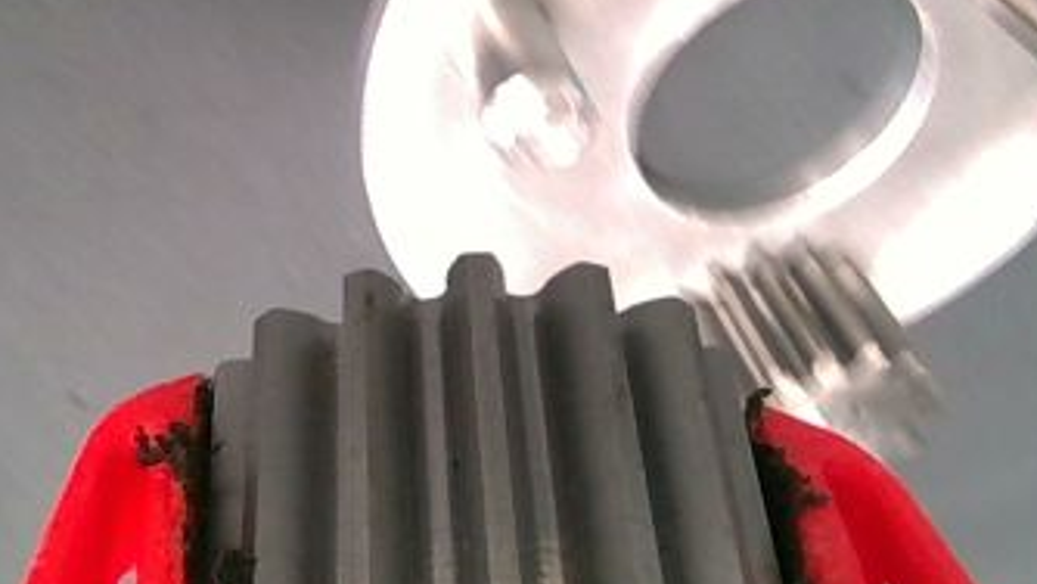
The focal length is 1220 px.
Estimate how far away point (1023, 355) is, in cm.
27.4
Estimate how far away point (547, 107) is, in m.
0.172
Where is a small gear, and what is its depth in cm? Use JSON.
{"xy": [492, 501], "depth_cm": 7.5}
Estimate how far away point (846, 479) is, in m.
0.080
